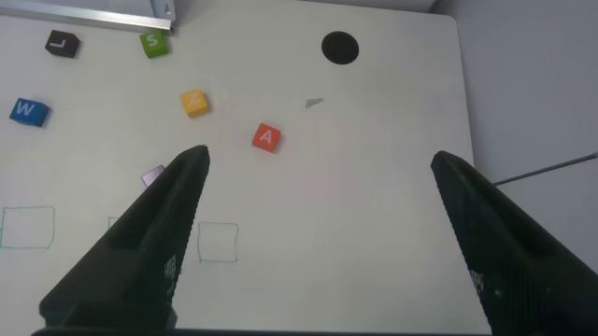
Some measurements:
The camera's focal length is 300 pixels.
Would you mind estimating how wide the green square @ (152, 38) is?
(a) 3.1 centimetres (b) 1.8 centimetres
a
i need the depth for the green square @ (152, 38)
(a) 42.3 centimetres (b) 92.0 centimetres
a
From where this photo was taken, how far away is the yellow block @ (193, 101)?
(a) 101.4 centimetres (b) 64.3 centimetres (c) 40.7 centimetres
c
